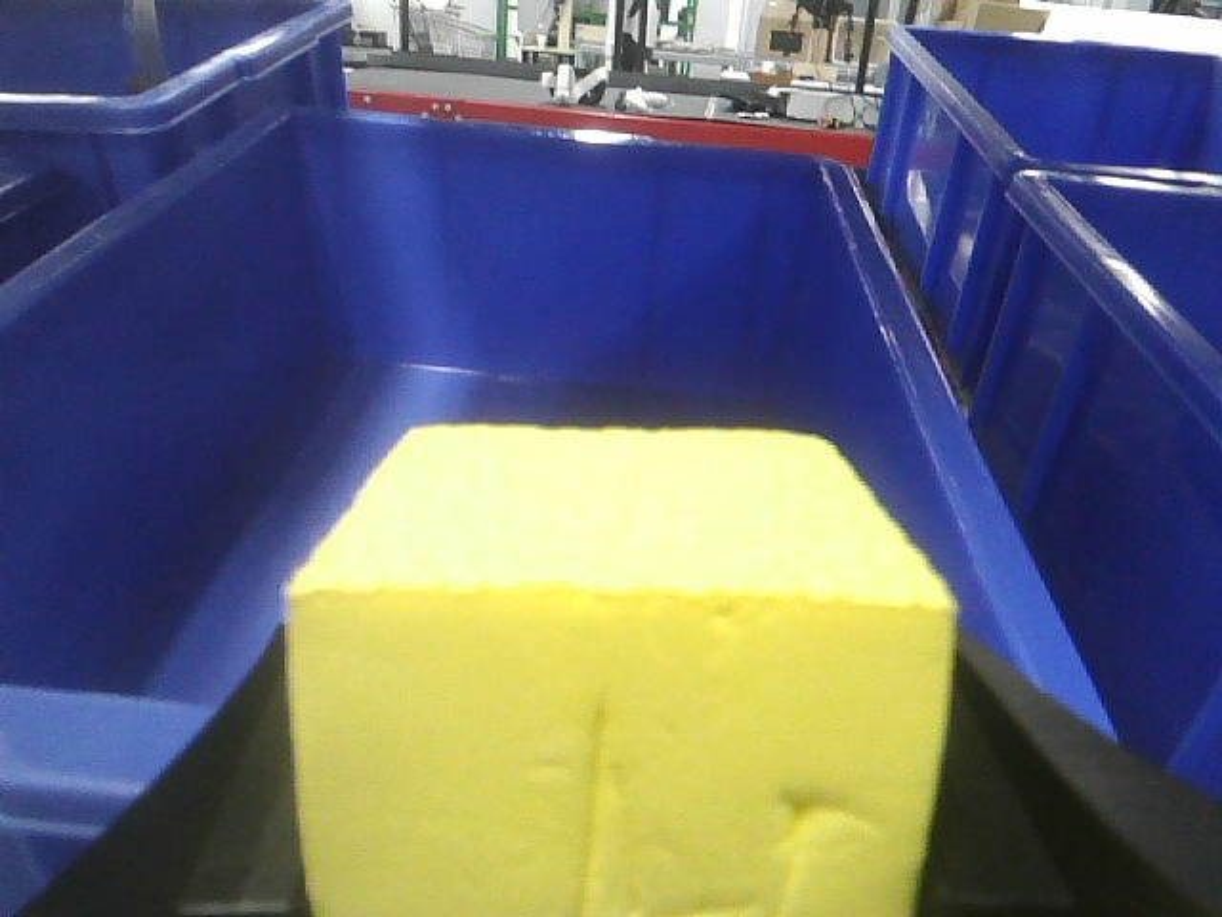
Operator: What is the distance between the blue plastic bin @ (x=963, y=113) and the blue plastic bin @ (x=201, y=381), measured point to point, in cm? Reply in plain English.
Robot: Straight-line distance, the blue plastic bin @ (x=963, y=113) to the blue plastic bin @ (x=201, y=381): 55.8 cm.
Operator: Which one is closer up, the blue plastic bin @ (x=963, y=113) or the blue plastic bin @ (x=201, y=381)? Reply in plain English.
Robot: In the comparison between the blue plastic bin @ (x=963, y=113) and the blue plastic bin @ (x=201, y=381), the closer to the camera is the blue plastic bin @ (x=201, y=381).
